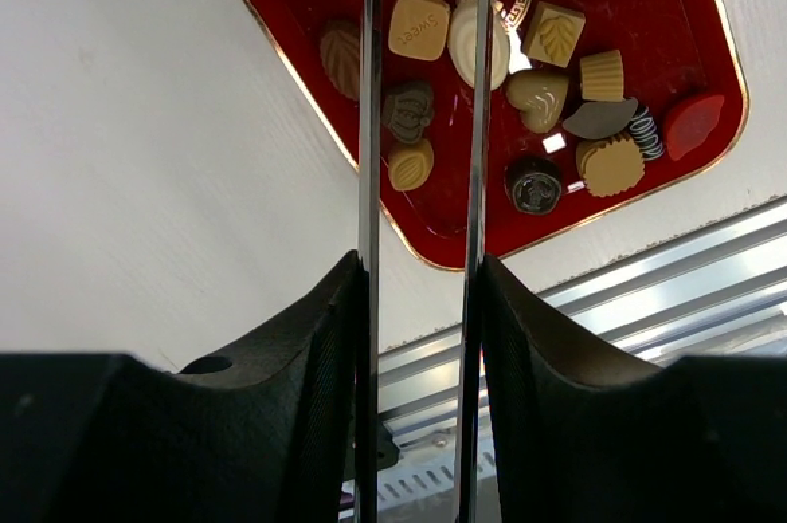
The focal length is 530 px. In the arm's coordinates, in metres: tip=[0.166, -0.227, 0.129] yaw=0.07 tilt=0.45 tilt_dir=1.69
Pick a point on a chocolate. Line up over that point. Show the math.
Chocolate: at (537, 94)
Spot straight below the gripper: (427, 146)
Offset right in the image ≈ 0.049 m
Offset up in the image ≈ 0.026 m
Image right, in the arm's axes = (cos(yaw), sin(yaw)) = (cos(0.07), sin(0.07)) = (0.998, 0.070)
Image up, in the arm's axes = (-sin(yaw), cos(yaw)) = (-0.070, 0.998)
Move = offset right × image right + offset up × image up = 0.049 × (0.998, 0.070) + 0.026 × (-0.070, 0.998) = (0.047, 0.029) m
Goal = tip + move = (0.166, -0.227) + (0.047, 0.029) = (0.213, -0.198) m
Length of the move = √(0.047² + 0.029²) = 0.055 m
Lined up before moving (within 0.02 m)? 0.055 ≥ 0.02, so no
